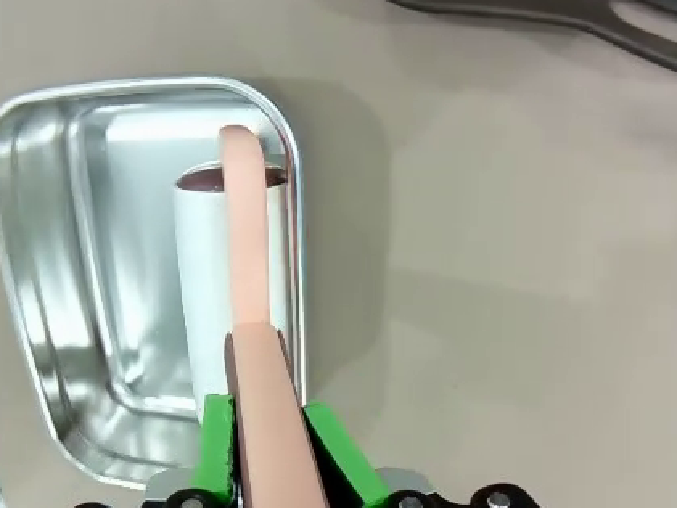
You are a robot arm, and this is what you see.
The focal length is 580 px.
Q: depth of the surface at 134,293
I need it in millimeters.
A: 276
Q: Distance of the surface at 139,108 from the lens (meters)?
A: 0.239
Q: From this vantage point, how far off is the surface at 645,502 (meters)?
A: 0.286
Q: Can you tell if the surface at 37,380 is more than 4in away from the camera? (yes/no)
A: Yes
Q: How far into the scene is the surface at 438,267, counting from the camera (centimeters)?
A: 25.2
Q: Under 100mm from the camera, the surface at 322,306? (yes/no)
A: No
